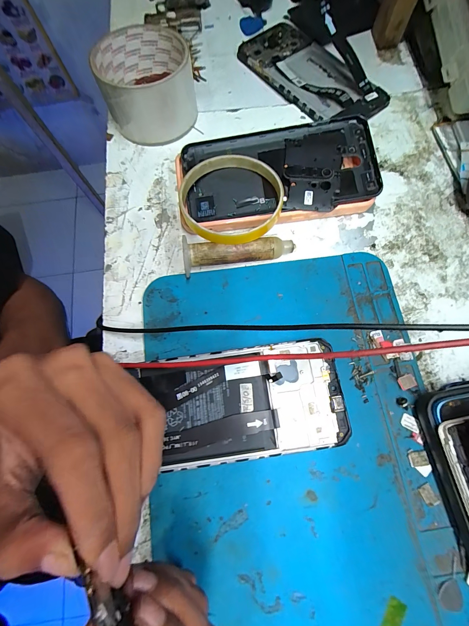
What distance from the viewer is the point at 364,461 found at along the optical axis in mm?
179

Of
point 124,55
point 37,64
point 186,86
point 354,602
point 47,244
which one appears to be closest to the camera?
point 354,602

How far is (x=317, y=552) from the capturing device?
6.56 inches

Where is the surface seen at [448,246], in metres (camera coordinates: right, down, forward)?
(0.179, -0.056, 0.224)

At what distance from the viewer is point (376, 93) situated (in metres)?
0.258

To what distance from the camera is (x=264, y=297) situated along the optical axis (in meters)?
0.212

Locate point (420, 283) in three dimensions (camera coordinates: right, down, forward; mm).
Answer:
(149, -24, 215)

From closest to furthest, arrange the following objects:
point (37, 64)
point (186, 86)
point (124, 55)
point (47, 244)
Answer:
1. point (186, 86)
2. point (124, 55)
3. point (37, 64)
4. point (47, 244)

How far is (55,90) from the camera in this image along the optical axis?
1.175m

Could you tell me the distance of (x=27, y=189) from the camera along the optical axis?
1.471m

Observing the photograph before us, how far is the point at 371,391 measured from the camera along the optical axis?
0.191 m

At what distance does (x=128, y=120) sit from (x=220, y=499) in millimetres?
320

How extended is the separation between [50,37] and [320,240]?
4.954ft

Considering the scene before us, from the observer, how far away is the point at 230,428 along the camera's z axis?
7.01 inches

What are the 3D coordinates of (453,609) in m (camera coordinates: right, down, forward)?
(0.129, 0.175, 0.158)

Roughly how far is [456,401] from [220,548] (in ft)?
0.579

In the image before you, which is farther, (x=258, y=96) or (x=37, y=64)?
(x=37, y=64)

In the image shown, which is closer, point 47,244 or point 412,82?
point 412,82

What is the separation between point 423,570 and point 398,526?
0.026 metres

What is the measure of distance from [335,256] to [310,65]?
0.216 metres

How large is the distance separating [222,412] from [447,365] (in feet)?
0.554

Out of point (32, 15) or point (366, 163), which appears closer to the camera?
point (366, 163)

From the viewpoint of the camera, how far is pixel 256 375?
186 mm
